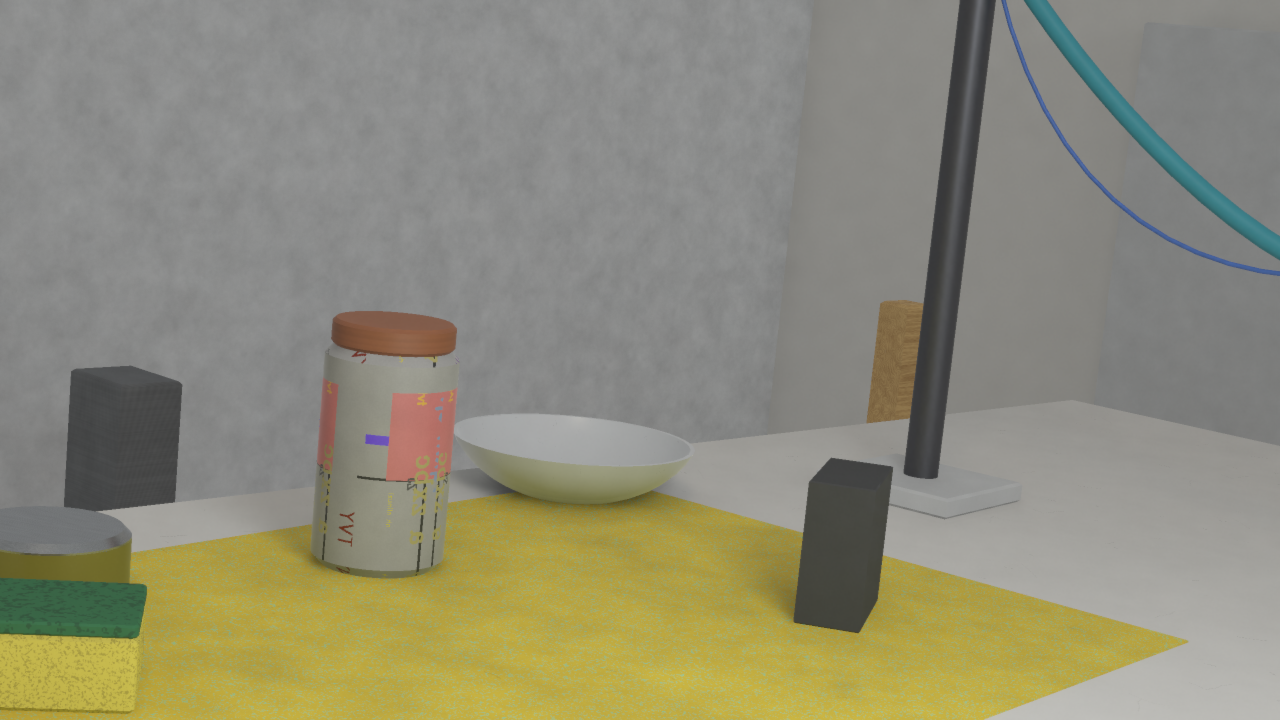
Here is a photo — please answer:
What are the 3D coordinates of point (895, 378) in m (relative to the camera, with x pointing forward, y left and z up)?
(2.611, -0.327, -0.024)

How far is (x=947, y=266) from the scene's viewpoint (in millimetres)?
1467

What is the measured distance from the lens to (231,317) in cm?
375.2

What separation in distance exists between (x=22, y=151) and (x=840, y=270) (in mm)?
1915

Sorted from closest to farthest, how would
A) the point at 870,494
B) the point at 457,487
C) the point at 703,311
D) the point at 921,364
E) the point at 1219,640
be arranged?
the point at 870,494 < the point at 1219,640 < the point at 457,487 < the point at 921,364 < the point at 703,311

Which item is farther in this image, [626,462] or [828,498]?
[626,462]

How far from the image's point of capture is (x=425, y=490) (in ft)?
3.733

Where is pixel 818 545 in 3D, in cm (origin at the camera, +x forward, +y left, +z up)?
(112.3, -9.8, -10.2)

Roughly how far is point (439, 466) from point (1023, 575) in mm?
394

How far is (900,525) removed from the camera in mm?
1401

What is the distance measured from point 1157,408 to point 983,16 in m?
2.537

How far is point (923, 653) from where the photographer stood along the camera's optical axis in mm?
1098

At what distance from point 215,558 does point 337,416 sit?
0.359 feet

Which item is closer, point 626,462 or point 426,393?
point 426,393

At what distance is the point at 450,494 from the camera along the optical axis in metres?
1.363

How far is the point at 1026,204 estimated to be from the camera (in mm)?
4234

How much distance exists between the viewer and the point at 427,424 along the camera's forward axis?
1.130 meters

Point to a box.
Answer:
(843,544)
